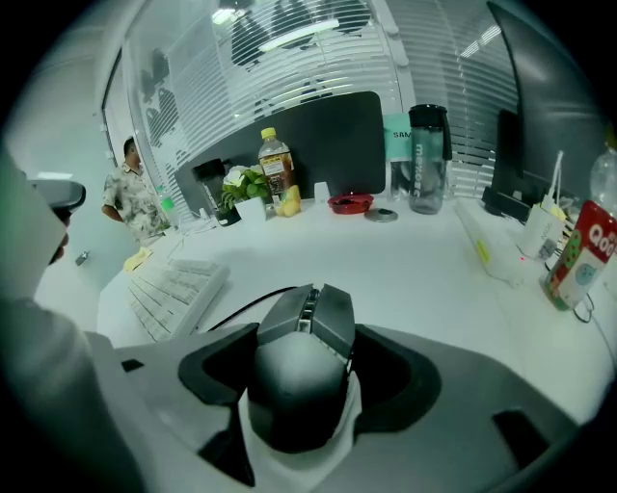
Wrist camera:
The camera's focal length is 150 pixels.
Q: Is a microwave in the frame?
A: no
Q: Point to the dark grey wired mouse, then give the depth in cm.
A: column 304, row 347, 8 cm
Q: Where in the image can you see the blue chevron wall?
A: I don't see a blue chevron wall.
Q: Distance of point column 386, row 231 from the lens (cm)? No need to be exact. Reply in plain English.
A: The photo places point column 386, row 231 at a depth of 22 cm.
